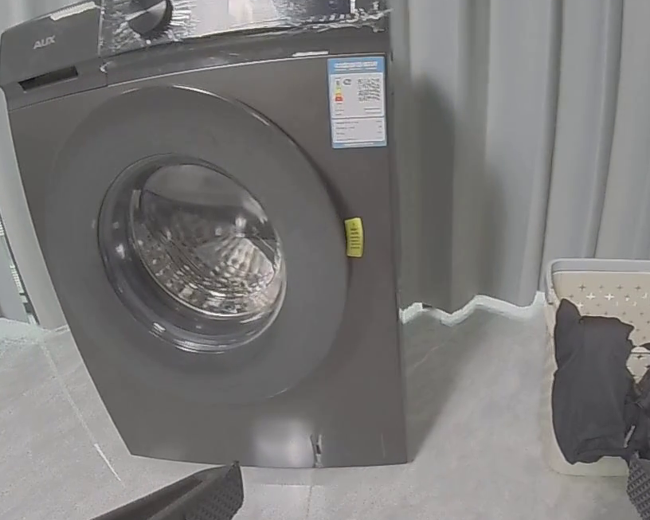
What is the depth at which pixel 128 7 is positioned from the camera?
1.534 ft

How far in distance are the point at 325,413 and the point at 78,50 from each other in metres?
0.656

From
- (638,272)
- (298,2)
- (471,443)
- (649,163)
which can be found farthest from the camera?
(649,163)

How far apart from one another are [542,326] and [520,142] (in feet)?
1.761

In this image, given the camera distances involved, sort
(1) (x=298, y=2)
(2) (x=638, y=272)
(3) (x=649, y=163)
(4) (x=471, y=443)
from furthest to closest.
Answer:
(3) (x=649, y=163), (4) (x=471, y=443), (2) (x=638, y=272), (1) (x=298, y=2)

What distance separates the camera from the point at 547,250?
1.136 metres

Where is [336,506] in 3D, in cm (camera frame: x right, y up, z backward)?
(0.5, -43.9, -68.1)

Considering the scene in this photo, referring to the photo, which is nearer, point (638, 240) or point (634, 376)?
point (634, 376)

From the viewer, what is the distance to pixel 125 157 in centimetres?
53.5

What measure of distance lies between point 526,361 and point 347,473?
1.760ft

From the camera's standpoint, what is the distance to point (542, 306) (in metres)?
1.167

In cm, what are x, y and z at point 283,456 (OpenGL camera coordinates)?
(-8.7, -36.5, -74.5)

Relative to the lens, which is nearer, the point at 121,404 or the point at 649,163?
the point at 121,404

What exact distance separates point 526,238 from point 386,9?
2.746 feet

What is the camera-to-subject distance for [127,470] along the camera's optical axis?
2.677 feet

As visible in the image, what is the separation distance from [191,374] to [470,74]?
2.965ft

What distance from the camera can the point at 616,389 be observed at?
459 millimetres

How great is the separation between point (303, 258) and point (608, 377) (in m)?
0.441

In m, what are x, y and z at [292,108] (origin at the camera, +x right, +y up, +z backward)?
(-0.044, 0.183, -0.498)

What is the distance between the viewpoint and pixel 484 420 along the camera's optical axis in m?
0.803

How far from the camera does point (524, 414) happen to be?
31.20 inches

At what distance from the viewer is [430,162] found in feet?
3.462

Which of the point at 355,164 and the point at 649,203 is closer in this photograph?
the point at 355,164
